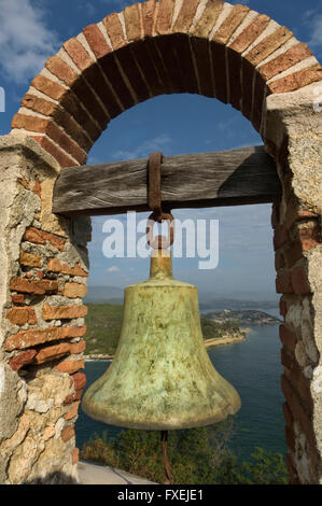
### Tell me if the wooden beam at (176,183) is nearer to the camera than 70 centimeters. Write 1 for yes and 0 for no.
0

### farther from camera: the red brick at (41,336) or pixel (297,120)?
red brick at (41,336)

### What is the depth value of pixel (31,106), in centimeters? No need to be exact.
142

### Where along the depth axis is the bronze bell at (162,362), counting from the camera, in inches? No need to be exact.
42

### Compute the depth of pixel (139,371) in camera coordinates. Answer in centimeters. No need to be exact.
108

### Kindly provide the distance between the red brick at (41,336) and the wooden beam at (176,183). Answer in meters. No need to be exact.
0.73

